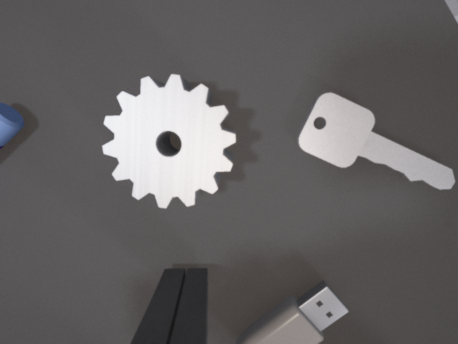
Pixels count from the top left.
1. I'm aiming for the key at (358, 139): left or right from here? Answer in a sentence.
Relative to my fingers, the key at (358, 139) is on my right.
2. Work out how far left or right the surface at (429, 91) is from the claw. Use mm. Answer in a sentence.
I need to move sideways to line up with the surface at (429, 91), and the move is 77mm right.
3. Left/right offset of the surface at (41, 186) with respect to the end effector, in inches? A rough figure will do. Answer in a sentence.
For the fingers to line up with the surface at (41, 186), the hand should shift 2in left.
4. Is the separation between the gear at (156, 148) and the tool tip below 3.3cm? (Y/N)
N
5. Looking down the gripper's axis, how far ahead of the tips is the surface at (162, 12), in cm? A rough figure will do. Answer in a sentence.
For the fingertips to be even with the surface at (162, 12), the arm must advance 1cm.
